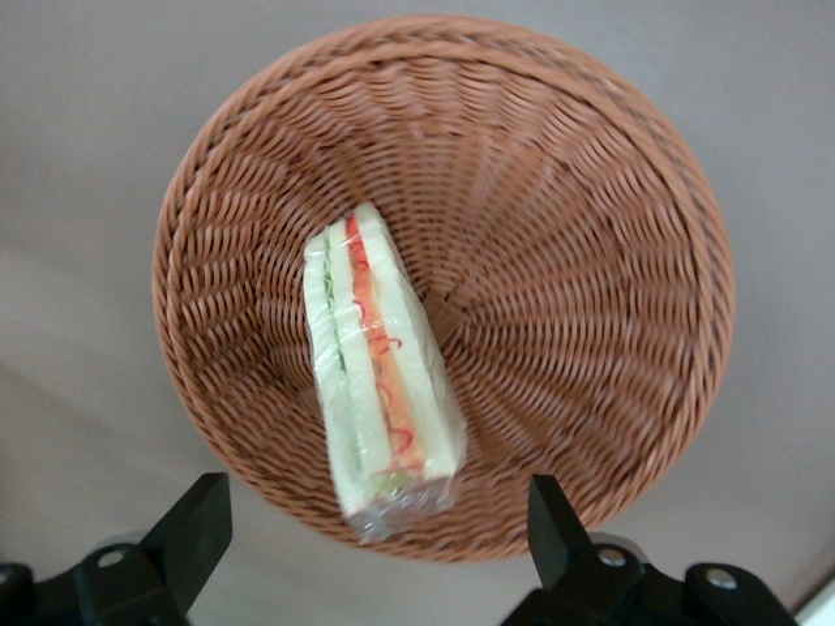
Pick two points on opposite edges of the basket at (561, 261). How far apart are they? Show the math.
True span ≈ 28.4 cm
Opposite edges: (155, 256), (731, 320)
Apparent span = √((731 - 155)² + (320 - 256)²) = 580 px
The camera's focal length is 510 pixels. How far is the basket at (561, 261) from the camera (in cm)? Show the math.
Depth = focal length × true span / apparent span = 510 × 28.4 / 580 = 25.0 cm
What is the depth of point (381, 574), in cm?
39.7
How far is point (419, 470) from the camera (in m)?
0.20
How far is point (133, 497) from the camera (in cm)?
40.3
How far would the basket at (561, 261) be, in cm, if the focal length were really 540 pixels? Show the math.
Depth = focal length × true span / apparent span = 540 × 28.4 / 580 = 26.4 cm
